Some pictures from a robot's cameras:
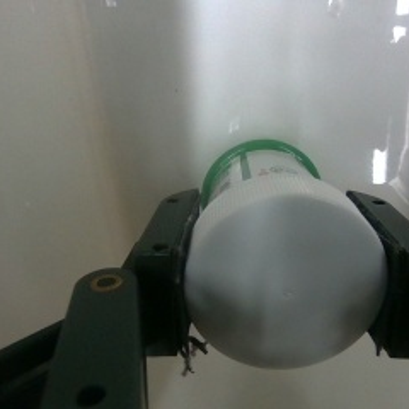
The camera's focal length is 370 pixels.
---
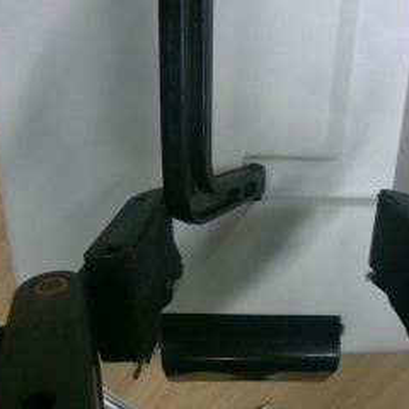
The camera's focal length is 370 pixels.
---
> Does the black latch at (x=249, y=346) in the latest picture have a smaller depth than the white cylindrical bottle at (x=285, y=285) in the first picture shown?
No.
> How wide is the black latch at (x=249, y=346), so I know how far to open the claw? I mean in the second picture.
~0.9 inches.
